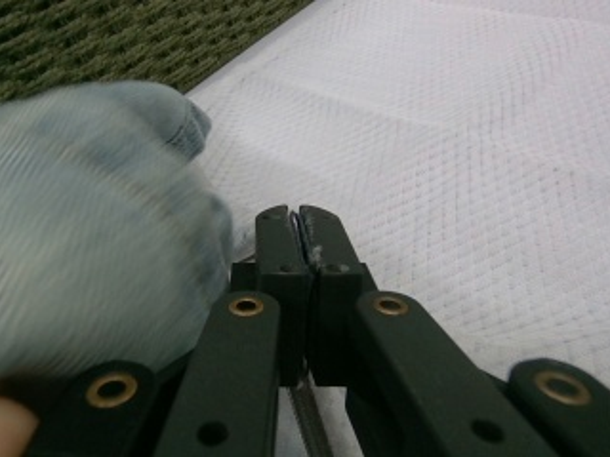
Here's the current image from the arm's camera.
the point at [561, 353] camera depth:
15.0 centimetres.
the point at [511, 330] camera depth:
15.8 centimetres.
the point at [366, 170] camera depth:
22.6 centimetres.
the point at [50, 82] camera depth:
23.3 centimetres.
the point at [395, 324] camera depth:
6.9 centimetres.
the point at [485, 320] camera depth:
16.2 centimetres.
